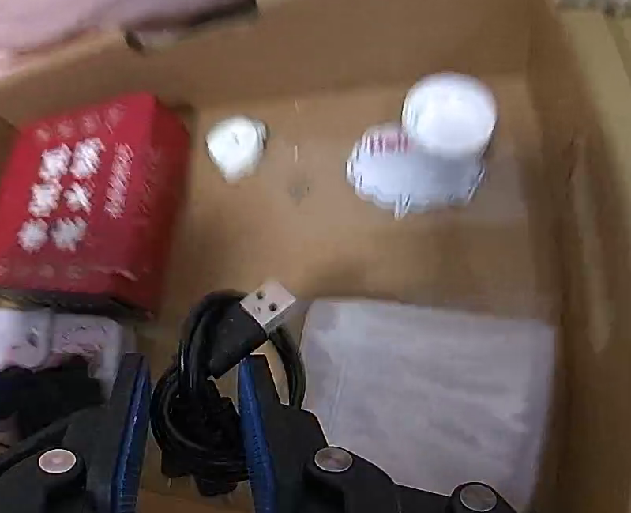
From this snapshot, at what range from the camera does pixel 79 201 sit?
209 millimetres

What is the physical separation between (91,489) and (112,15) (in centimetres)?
23.3

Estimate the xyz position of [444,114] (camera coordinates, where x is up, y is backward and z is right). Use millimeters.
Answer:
(57, -192, 56)

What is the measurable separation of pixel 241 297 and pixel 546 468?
0.128 meters

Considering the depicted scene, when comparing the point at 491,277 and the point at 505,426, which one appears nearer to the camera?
the point at 505,426

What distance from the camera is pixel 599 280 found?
132mm

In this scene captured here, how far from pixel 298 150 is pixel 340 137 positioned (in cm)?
2.1

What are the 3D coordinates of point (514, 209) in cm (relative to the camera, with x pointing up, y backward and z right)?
(1.8, -18.9, 8.3)

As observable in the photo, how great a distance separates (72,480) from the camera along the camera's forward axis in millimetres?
69

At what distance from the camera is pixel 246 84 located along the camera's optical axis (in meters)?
0.226

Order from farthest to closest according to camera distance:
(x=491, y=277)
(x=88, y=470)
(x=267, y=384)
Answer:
(x=491, y=277), (x=267, y=384), (x=88, y=470)

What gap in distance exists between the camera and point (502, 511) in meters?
0.073

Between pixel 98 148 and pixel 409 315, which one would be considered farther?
pixel 98 148

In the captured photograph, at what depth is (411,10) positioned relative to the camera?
17.9cm

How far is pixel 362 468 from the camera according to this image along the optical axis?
0.276 ft

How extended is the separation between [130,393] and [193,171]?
158 millimetres

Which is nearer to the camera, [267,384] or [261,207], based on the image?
[267,384]

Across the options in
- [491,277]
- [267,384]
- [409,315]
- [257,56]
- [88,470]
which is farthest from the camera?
[257,56]

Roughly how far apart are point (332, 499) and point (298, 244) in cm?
13.9

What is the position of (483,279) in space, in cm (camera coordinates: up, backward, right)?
(-0.9, -18.3, 6.7)

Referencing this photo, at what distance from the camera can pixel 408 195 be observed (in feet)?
0.663

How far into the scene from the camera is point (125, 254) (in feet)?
0.612

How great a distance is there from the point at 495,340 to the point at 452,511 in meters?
0.070
